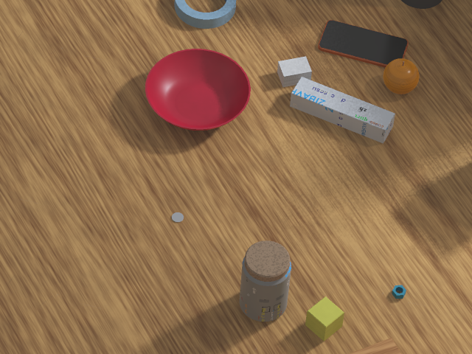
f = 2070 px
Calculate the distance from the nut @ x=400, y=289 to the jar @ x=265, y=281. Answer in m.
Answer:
0.26 metres.
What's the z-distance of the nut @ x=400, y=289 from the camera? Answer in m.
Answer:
3.30 metres.
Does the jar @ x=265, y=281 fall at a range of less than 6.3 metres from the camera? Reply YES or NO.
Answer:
YES.
